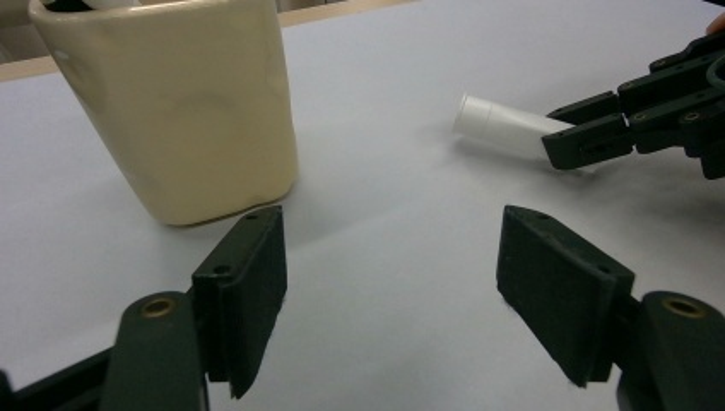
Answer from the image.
Please compute the straight-line distance between the surface at 216,113 and the surface at 325,353.
=> Close to 111 millimetres.
Where along the depth axis is the surface at 324,131, counting from the camera?
=> The depth is 266 millimetres.
What is the depth value of the surface at 383,300?
=> The depth is 175 millimetres.
What distance separates the surface at 607,153 from the camera?
=> Its depth is about 203 millimetres.
Farther one, the surface at 216,113 or the surface at 573,319?
=> The more distant is the surface at 216,113.
how far away is the surface at 325,353 from the camera in this shot
=> It's about 157 millimetres away.
